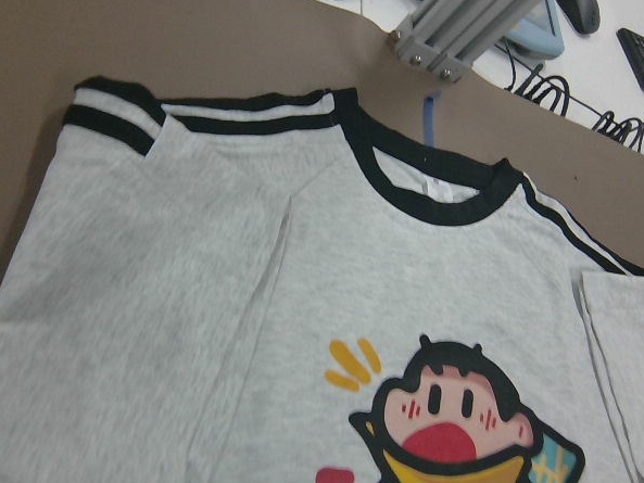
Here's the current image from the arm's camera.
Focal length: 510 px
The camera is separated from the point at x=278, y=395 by 11 in.
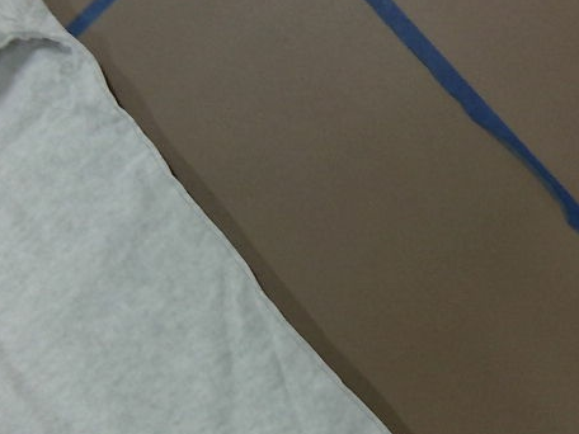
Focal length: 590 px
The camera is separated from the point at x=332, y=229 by 11 in.
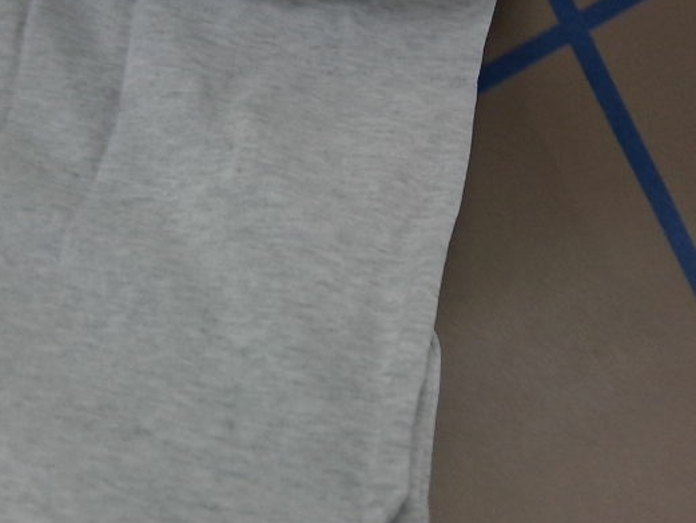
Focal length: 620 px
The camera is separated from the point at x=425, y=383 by 9 in.
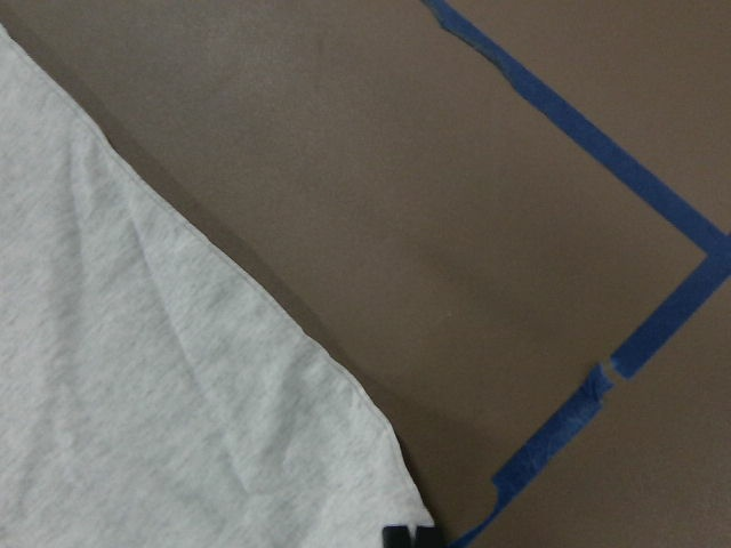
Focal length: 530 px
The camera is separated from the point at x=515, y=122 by 8 in.
